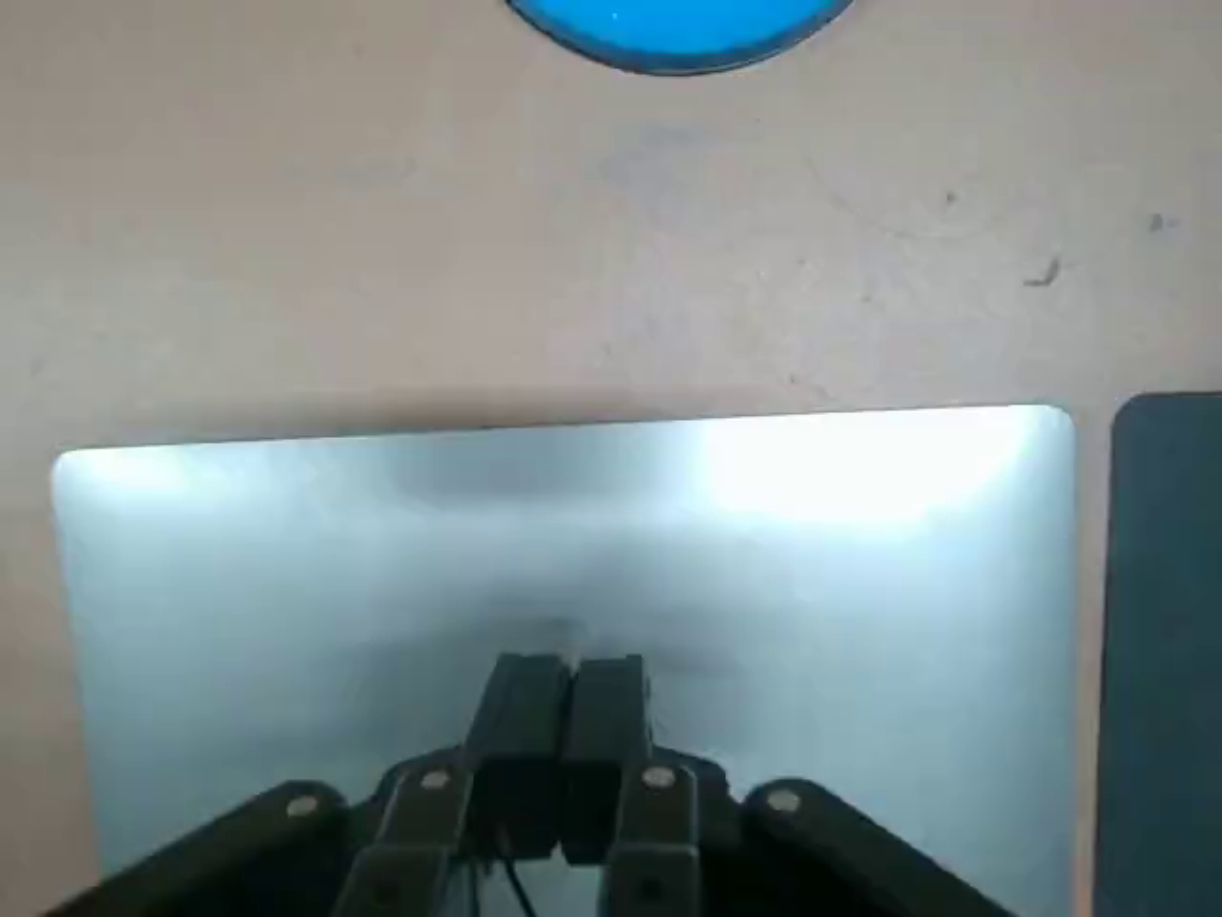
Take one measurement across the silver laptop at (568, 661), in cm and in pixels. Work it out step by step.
Real size ≈ 31.1 cm
Edge pixels: (79, 661), (1074, 661)
Apparent size = 1074 - 79 = 995 px
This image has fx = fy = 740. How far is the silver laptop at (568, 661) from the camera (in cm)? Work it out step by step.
Depth = focal length * real size / apparent size = 740 * 31.1 / 995 = 23.1 cm
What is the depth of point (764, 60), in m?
0.21
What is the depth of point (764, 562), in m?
0.22
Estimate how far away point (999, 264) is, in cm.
21.8
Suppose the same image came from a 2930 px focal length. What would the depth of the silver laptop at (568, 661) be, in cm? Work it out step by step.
Depth = focal length * real size / apparent size = 2930 * 31.1 / 995 = 91.6 cm
